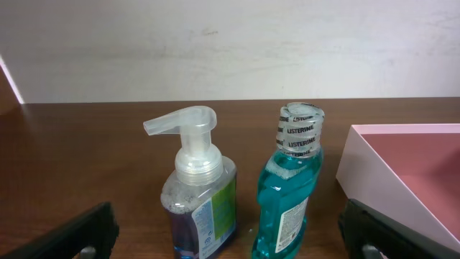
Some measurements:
Straight-line distance, gripper fingertips to the bottle at column 198, row 191 in cm? Leave out the unit.
Answer:
10.4
